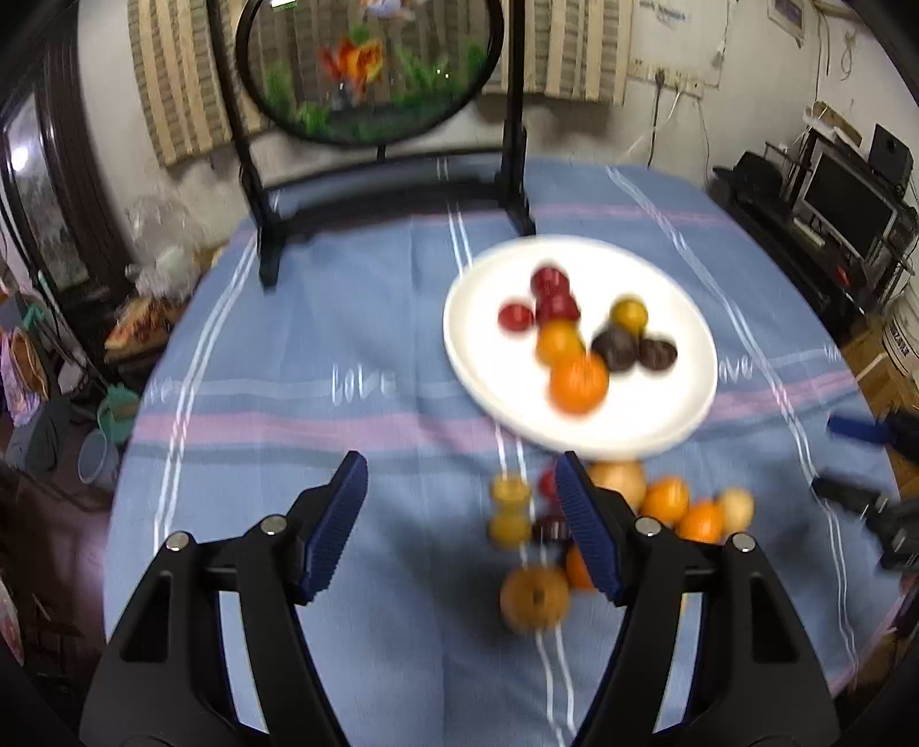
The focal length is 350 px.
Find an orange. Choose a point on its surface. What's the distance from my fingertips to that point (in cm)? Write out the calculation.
Where the fingertips would meet: pixel (458, 456), depth: about 13.1 cm
Orange: pixel (579, 382), depth: about 24.3 cm
Ahead = object depth - fingertip depth = 24.3 - 13.1 = 11.2 cm
Right of the fingertips: about 8.6 cm
Down from the fingertips: about -2.2 cm
Total distance = sqrt(ahead^2 + right^2 + down^2) = sqrt(11.2^2 + 8.6^2 + (-2.2)^2) = 14.3 cm
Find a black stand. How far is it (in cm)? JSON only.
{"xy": [505, 190], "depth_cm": 44.1}
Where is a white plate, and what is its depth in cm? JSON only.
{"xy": [649, 411], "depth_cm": 26.7}
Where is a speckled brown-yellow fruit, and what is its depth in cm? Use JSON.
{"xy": [534, 595], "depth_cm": 17.2}
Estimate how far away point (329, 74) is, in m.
0.274
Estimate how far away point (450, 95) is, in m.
0.328
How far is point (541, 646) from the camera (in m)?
0.167
